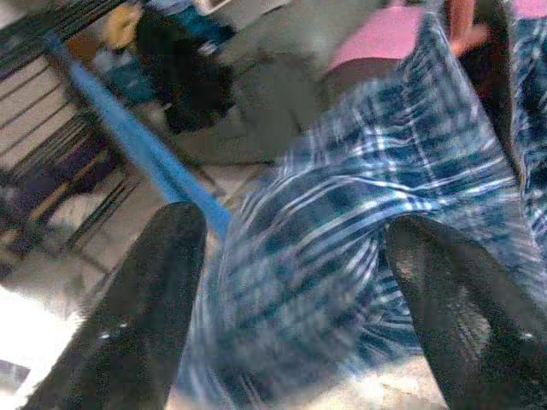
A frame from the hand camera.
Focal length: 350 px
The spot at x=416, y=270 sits 8.6 cm from the camera.
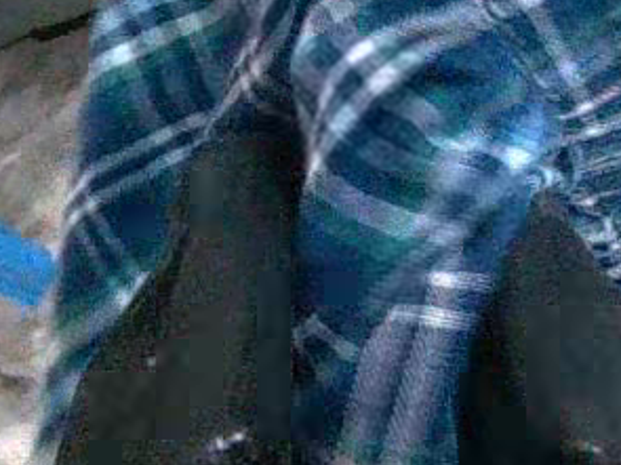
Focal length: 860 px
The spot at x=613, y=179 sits 9.4 cm from the camera.
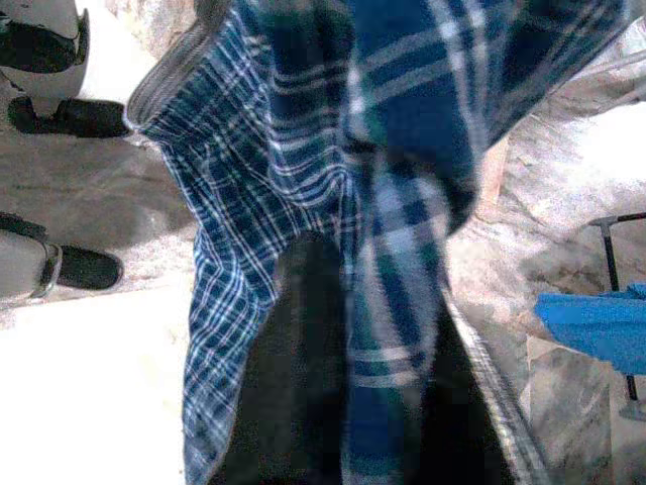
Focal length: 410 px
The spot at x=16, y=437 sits 64.5 cm from the camera.
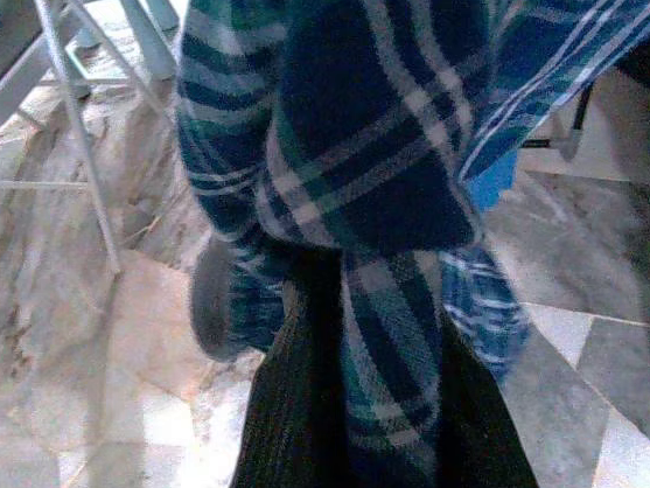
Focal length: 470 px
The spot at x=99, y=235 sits 102.6 cm from the camera.
